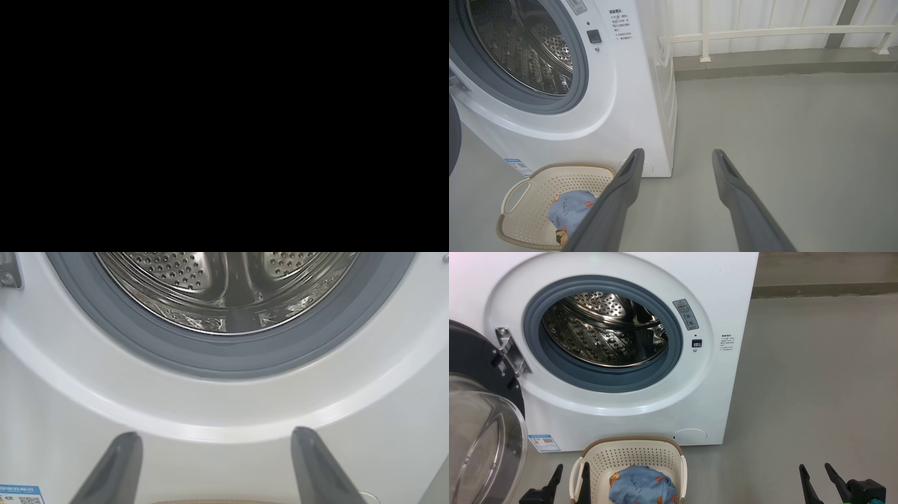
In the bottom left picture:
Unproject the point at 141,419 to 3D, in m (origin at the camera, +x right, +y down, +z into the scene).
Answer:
(-0.095, 0.049, 0.437)

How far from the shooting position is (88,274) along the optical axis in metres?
0.354

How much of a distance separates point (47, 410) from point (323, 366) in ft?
0.988

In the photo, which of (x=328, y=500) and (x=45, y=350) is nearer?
(x=328, y=500)

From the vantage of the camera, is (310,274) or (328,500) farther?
(310,274)

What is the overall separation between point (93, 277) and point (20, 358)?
0.110m

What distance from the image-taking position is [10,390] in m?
0.396

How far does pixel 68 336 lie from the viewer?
38.5cm

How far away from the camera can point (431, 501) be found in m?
0.671

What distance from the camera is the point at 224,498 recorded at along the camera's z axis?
504 mm

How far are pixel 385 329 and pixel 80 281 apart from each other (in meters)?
0.300

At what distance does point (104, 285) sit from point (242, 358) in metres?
0.154

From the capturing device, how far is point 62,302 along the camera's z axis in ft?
1.203

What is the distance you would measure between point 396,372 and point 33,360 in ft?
1.235

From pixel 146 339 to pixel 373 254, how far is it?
232 millimetres

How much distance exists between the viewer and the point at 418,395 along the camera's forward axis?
1.389 ft

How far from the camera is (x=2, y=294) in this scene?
1.170 feet

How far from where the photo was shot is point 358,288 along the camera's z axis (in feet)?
1.242

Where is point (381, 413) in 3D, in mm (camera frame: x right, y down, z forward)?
(177, 41, 434)

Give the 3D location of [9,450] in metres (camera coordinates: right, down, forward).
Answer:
(-0.250, 0.085, 0.441)
